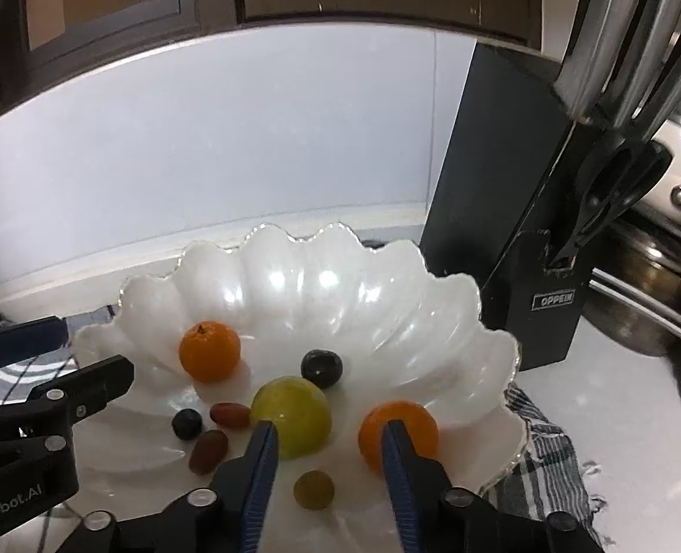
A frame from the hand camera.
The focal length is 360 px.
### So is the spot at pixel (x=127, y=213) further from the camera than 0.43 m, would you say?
No

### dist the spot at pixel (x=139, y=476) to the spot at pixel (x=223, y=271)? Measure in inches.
Just about 6.9 in.

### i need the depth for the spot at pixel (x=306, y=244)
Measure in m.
The camera is 0.302 m from the spot at pixel (x=306, y=244).

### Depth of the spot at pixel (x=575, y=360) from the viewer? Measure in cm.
Estimated at 26.0 cm.

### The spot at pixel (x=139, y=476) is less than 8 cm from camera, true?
No

